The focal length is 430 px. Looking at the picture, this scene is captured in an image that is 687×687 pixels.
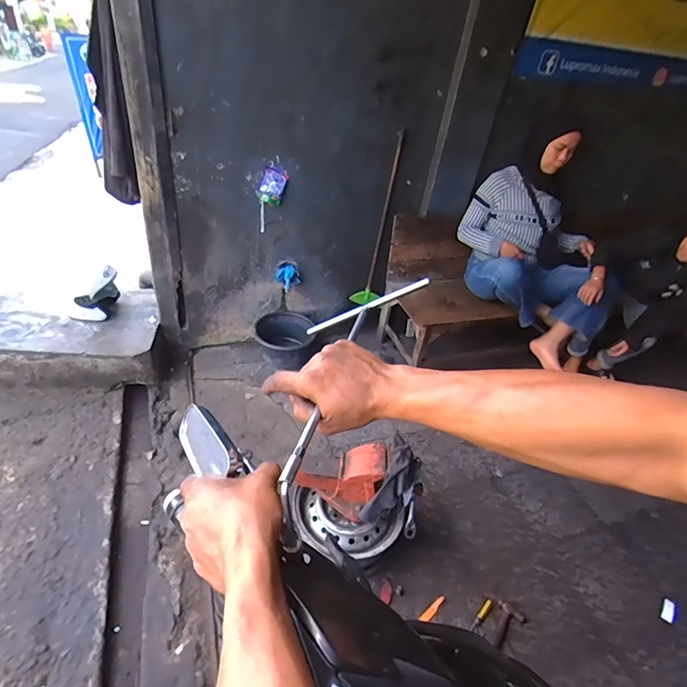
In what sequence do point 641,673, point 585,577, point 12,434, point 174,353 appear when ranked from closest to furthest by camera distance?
point 641,673
point 585,577
point 12,434
point 174,353

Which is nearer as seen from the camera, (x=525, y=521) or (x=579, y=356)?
(x=525, y=521)

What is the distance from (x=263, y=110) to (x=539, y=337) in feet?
4.631

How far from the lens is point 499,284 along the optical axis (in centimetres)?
164.5

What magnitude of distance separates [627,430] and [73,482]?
167.5 centimetres

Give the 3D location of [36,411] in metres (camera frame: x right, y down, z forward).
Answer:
(-1.222, 0.271, 1.694)

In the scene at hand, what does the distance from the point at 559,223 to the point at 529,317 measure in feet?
1.349

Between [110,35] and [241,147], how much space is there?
0.487 meters

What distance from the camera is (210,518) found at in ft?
1.157

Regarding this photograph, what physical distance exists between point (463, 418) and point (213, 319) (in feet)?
5.704

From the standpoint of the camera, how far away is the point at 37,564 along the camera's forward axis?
1.266 meters

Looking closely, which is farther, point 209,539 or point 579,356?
point 579,356

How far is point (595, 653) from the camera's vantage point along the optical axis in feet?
3.950

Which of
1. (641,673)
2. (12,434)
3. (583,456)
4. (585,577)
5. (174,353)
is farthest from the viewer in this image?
(174,353)

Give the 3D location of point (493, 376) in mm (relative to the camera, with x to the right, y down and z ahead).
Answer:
(137, 31, 390)

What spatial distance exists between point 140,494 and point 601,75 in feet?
7.745

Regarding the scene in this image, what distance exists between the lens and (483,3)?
1433 millimetres

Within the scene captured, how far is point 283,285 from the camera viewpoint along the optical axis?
1924 millimetres

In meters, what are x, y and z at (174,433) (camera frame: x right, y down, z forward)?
(-0.675, 0.358, 1.705)

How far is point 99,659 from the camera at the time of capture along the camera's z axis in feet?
3.619

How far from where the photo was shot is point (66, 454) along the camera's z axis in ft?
5.110

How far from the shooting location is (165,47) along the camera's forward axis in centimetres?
134.5

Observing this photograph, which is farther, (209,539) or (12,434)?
(12,434)
